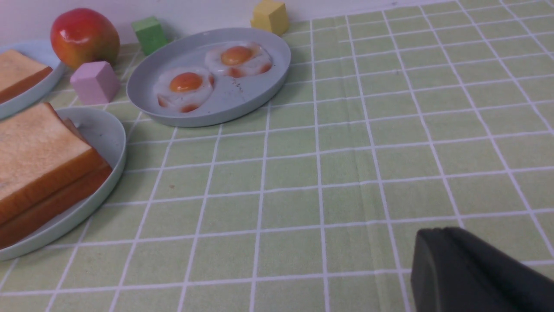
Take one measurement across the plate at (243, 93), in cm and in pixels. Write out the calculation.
Real size ~ 18.1 cm
Edge pixels: (129, 98), (290, 58)
Size in the image = sqrt((290 - 129)**2 + (98 - 58)**2) = 166 px
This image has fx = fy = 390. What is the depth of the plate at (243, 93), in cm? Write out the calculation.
Depth = focal length * real size / size in the image = 390 * 18.1 / 166 = 42.5 cm
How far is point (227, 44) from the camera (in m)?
0.50
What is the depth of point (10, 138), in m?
0.35
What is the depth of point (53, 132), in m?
0.35
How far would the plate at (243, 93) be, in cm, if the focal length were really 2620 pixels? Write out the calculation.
Depth = focal length * real size / size in the image = 2620 * 18.1 / 166 = 285.7 cm
